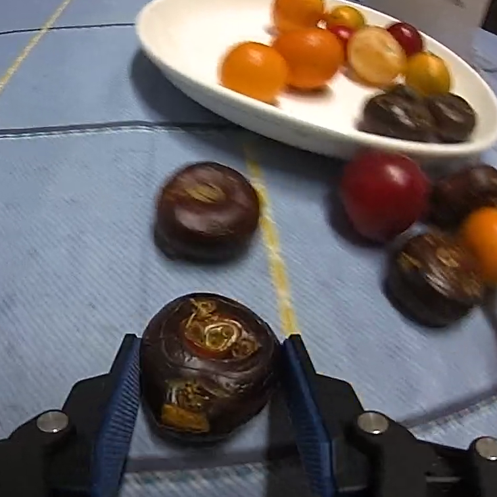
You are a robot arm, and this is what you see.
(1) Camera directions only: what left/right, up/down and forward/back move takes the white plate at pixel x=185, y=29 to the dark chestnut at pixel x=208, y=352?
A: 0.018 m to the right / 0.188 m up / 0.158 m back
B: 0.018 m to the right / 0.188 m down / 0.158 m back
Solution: B
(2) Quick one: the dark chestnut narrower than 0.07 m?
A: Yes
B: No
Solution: A
